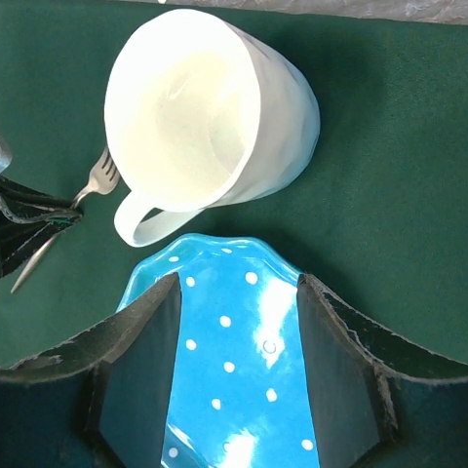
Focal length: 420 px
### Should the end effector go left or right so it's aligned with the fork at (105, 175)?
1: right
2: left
2

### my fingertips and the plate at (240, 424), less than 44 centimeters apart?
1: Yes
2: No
1

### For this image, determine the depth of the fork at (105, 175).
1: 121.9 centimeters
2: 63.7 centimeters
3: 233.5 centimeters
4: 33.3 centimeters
4

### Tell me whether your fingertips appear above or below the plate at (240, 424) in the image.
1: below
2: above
2

